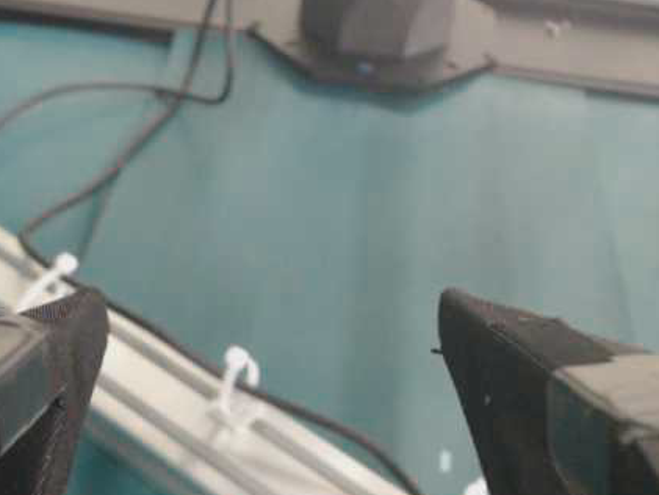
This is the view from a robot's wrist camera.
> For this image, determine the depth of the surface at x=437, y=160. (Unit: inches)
The camera is separated from the surface at x=437, y=160 by 28.2 inches.
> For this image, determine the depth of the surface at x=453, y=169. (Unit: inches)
The camera is separated from the surface at x=453, y=169 by 27.9 inches.
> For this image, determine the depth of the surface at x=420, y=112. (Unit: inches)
The camera is separated from the surface at x=420, y=112 by 30.1 inches.
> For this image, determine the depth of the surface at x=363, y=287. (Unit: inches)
The camera is separated from the surface at x=363, y=287 by 23.8 inches.
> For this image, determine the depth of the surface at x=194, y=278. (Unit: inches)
The camera is separated from the surface at x=194, y=278 by 23.4 inches.
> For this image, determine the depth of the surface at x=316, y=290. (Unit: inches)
The camera is separated from the surface at x=316, y=290 by 23.6 inches.
